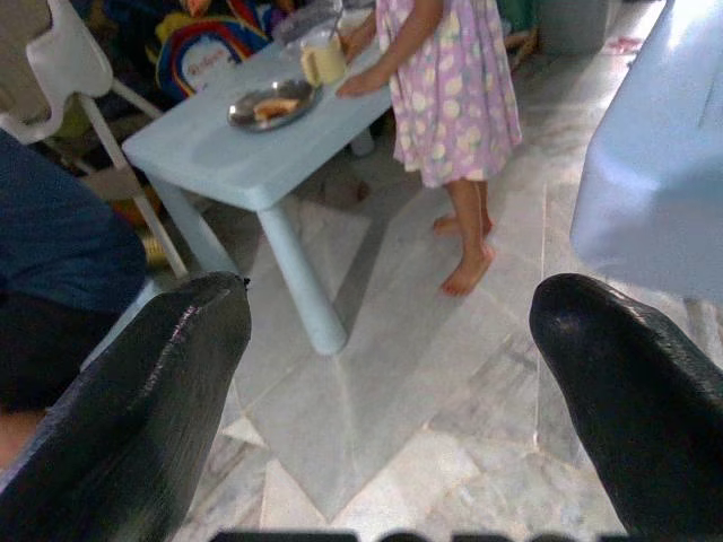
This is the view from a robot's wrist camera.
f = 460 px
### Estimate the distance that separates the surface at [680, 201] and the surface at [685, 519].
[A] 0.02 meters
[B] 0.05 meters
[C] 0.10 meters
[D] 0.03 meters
C

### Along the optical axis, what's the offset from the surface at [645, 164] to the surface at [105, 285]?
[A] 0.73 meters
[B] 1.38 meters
A

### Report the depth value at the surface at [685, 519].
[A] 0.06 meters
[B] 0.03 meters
A

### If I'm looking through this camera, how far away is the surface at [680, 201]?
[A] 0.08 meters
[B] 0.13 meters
B

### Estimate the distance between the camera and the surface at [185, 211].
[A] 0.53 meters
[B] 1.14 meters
B

